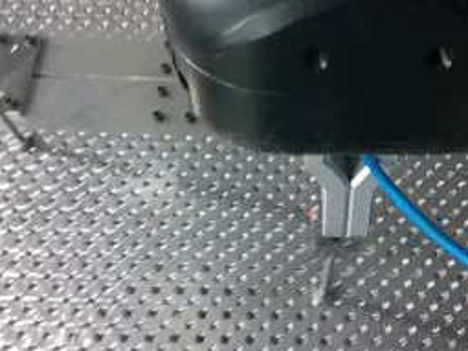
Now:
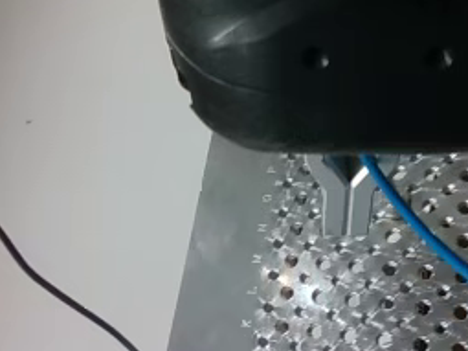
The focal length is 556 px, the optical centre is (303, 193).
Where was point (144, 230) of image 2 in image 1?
out of view
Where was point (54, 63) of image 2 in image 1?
out of view
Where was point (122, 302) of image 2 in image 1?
out of view
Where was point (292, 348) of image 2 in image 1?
out of view
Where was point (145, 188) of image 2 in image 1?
out of view
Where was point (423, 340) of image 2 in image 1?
out of view
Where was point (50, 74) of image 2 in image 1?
out of view
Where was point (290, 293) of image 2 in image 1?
out of view
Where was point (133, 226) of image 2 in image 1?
out of view
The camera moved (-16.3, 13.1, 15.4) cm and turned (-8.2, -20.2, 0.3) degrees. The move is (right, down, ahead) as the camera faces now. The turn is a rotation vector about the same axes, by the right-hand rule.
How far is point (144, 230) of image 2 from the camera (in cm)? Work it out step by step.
Same point in image 1: out of view, so can't triangulate
Depth by eye ≈ 39.8 cm
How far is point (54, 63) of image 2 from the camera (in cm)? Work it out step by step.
Same point in image 1: out of view, so can't triangulate
Depth by eye ≈ 48.2 cm
